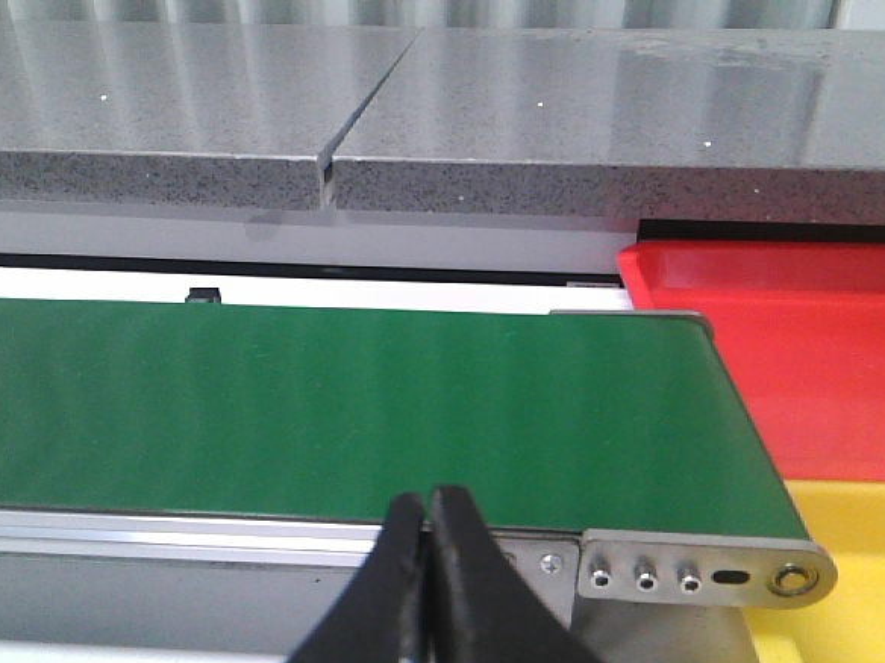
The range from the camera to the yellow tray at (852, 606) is thirty centimetres.
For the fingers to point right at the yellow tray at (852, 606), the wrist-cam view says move down.
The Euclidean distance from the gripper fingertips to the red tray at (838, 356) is forty-three centimetres.
